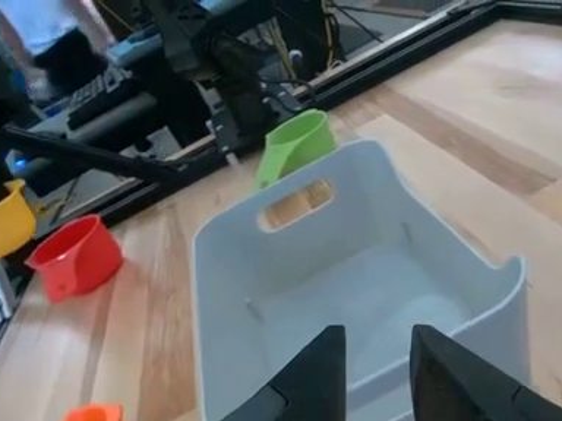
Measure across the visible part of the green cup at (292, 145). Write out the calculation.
Real size ≈ 8.5 cm
Edge pixels: (261, 162), (329, 125)
Size in pixels = √((329 - 261)² + (162 - 125)²) = 77 px
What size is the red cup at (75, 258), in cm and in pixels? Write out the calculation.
Real size ≈ 8.1 cm
Edge pixels: (44, 279), (111, 236)
Size in pixels = √((111 - 44)² + (279 - 236)²) = 80 px
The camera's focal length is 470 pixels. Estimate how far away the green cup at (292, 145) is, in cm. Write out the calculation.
Distance = focal length × real size / size in pixels = 470 × 8.5 / 77 = 51.9 cm
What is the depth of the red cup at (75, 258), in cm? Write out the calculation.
Distance = focal length × real size / size in pixels = 470 × 8.1 / 80 = 47.6 cm
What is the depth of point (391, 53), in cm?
68.7
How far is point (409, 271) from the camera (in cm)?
32.6
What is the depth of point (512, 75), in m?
0.507
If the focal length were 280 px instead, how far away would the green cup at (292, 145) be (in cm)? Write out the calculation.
Distance = focal length × real size / size in pixels = 280 × 8.5 / 77 = 30.9 cm
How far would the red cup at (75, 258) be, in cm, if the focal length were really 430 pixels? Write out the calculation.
Distance = focal length × real size / size in pixels = 430 × 8.1 / 80 = 43.5 cm
